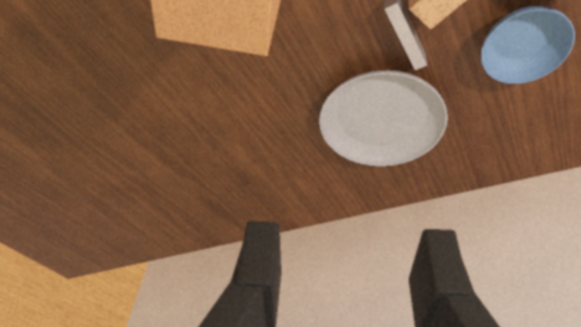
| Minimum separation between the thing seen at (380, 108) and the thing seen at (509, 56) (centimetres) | 5.4 cm |
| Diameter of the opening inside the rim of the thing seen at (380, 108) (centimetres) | 14.2 cm |
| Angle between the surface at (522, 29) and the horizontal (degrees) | 0° |
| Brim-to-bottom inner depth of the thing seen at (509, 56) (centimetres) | 2.1 cm |
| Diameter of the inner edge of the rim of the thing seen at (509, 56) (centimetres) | 7.8 cm |
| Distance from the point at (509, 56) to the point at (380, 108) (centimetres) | 14.5 cm |
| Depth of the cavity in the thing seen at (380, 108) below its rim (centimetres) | 1.7 cm |
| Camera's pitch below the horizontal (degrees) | 41° |
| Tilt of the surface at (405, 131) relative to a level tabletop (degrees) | 0° |
